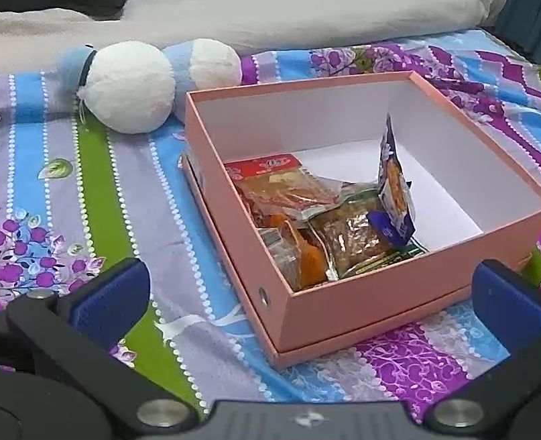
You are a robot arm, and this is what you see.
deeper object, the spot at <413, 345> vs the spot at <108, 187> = spot at <108, 187>
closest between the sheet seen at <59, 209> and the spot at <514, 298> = spot at <514, 298>
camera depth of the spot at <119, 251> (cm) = 55.2
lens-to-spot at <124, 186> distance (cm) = 62.4
